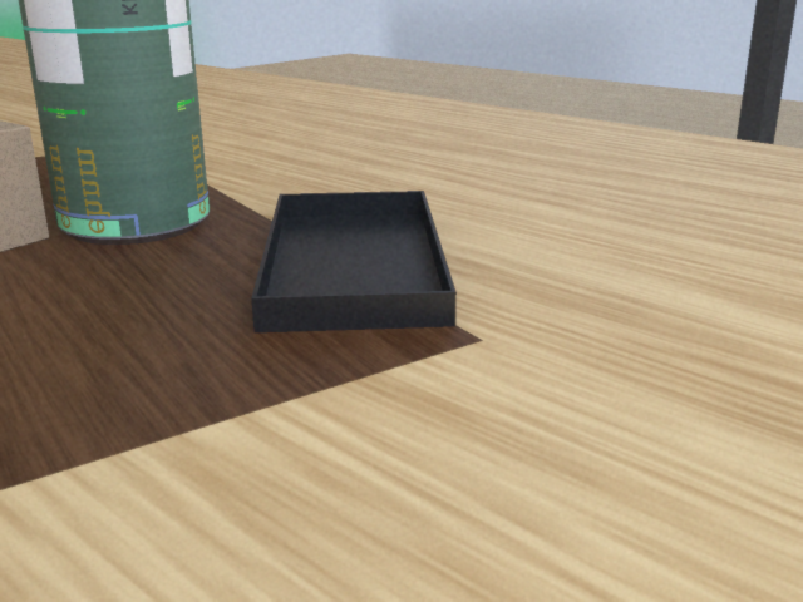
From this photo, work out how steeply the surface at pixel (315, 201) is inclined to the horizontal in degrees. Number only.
89
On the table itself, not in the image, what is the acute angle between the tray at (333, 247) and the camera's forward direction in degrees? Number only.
3
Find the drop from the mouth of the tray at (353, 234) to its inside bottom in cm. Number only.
1.1
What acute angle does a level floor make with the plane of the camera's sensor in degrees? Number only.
67
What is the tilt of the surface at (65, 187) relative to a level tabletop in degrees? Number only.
90
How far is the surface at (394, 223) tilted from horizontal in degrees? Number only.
0
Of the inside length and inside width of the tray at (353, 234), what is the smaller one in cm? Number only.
6.3
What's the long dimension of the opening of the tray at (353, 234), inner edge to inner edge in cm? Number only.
12.0
